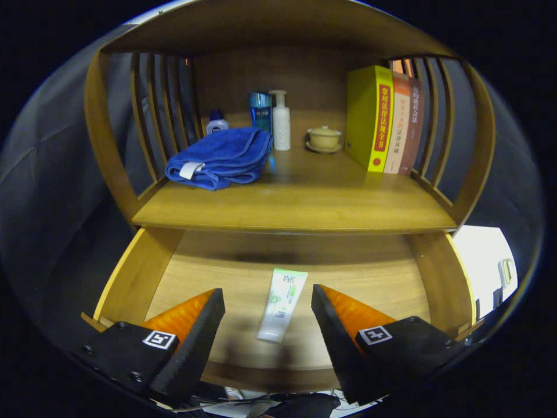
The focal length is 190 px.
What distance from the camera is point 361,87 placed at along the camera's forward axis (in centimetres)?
31.3

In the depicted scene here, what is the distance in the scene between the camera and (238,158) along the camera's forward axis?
30.6cm

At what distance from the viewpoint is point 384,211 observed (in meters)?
0.249

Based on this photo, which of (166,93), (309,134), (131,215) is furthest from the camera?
(309,134)

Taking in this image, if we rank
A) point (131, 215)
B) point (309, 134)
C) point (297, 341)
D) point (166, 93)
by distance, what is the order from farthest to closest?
point (309, 134)
point (166, 93)
point (131, 215)
point (297, 341)

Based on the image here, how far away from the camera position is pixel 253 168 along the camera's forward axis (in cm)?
30.9

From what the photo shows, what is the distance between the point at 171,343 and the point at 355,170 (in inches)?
16.25

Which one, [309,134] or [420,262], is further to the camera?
[309,134]

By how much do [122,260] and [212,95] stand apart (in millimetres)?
499

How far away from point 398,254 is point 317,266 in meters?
0.181

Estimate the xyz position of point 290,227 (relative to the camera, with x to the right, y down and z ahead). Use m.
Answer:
(0.015, 0.026, 0.227)

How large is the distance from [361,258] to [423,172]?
0.830 ft

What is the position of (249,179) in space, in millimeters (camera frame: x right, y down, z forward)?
(-47, -57, 311)

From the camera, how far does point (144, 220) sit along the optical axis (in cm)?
24.3

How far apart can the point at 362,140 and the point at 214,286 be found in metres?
0.459

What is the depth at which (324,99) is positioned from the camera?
0.417m

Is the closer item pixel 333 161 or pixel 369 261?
pixel 369 261

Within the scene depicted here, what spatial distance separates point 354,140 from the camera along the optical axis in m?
0.424

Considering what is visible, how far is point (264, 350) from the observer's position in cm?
19.4

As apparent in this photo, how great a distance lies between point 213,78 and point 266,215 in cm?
47.2

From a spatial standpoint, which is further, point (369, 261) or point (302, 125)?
point (302, 125)

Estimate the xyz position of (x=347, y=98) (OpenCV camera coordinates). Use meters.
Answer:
(0.192, -0.344, 0.406)

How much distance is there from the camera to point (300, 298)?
27.0 centimetres
